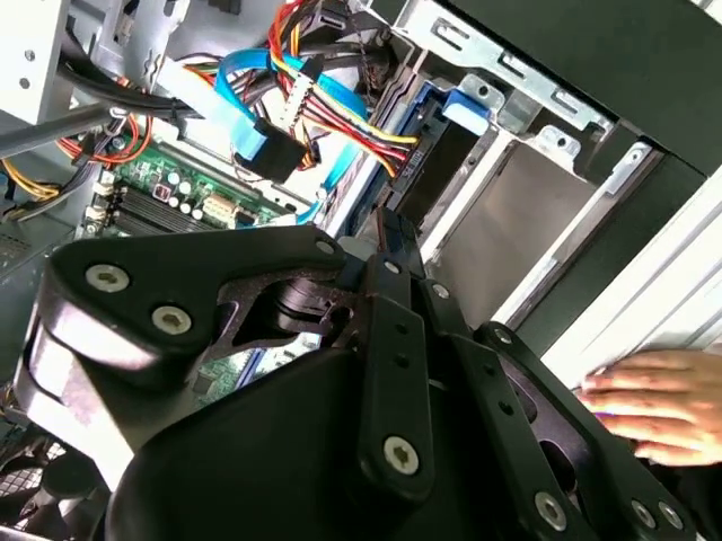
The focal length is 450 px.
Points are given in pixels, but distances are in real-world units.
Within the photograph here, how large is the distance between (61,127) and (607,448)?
0.280 m

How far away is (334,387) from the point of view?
81 mm

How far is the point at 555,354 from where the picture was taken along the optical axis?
409 millimetres

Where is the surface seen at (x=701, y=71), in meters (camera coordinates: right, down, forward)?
(0.109, -0.063, 0.140)

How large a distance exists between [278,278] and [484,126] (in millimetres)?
101

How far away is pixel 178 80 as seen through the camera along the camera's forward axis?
120mm

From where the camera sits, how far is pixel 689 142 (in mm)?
150

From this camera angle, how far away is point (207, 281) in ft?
0.267

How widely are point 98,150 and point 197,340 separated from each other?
0.903 ft

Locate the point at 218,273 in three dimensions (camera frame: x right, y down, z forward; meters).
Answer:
(-0.027, 0.001, 0.085)

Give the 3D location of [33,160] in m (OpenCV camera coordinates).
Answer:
(-0.238, -0.079, 0.323)

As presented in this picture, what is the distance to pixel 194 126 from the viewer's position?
31.2cm

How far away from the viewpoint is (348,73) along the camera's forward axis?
298mm

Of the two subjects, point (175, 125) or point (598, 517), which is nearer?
point (598, 517)

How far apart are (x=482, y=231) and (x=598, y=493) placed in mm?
228

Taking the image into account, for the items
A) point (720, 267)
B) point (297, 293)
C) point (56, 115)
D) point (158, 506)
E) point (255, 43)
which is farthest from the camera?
point (720, 267)

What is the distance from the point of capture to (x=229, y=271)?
0.285 ft

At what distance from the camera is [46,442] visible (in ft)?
1.123

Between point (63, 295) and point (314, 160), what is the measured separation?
231mm

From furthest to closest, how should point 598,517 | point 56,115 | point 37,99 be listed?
1. point 56,115
2. point 37,99
3. point 598,517

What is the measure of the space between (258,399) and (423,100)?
0.457ft

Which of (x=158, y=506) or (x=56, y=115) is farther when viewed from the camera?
(x=56, y=115)

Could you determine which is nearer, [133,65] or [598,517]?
[598,517]
